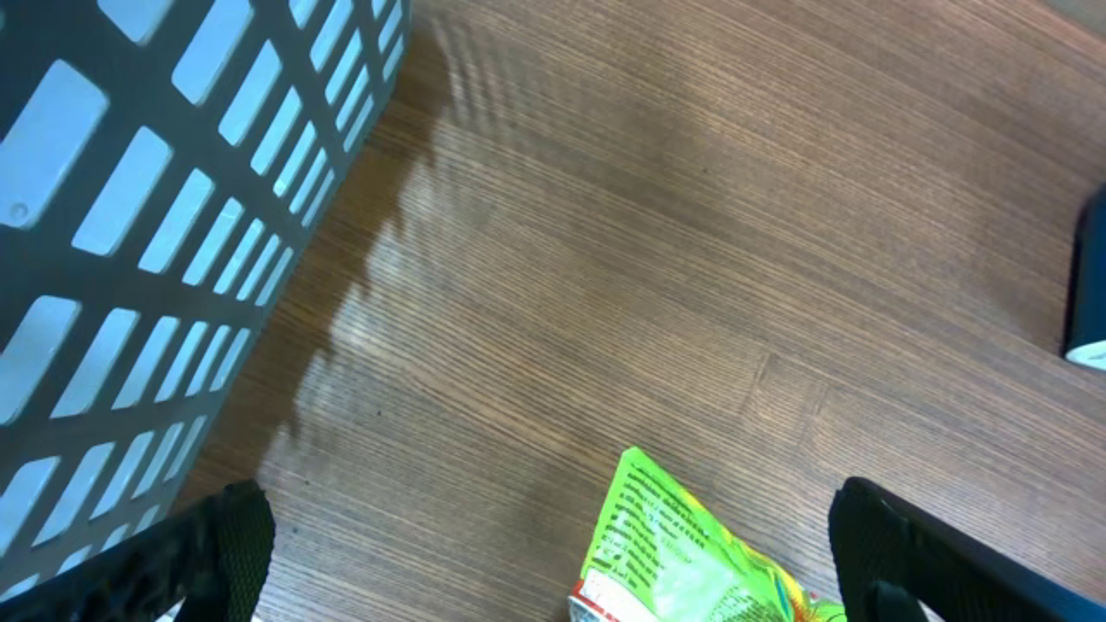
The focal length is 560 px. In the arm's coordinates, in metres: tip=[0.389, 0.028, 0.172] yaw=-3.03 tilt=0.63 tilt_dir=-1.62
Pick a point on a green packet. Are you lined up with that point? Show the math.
Green packet: pixel (669, 571)
Spot straight below the gripper: (508, 440)
Gap right in the picture ≈ 0.072 m
Gap up in the picture ≈ -0.055 m
Picture right, in the arm's axes = (cos(yaw), sin(yaw)) = (cos(-3.03), sin(-3.03)) = (-0.994, -0.111)
Picture up, in the arm's axes = (-sin(yaw), cos(yaw)) = (0.111, -0.994)
Move = gap right · picture right + gap up · picture up = 0.072 · (-0.994, -0.111) + (-0.055) · (0.111, -0.994) = (-0.078, 0.047) m
New position = tip + move = (0.389, 0.028) + (-0.078, 0.047) = (0.311, 0.075) m
Distance to move = √((-0.078)² + 0.047²) = 0.091 m
Lined up (within 0.02 m)? 0.091 ≥ 0.02, so no
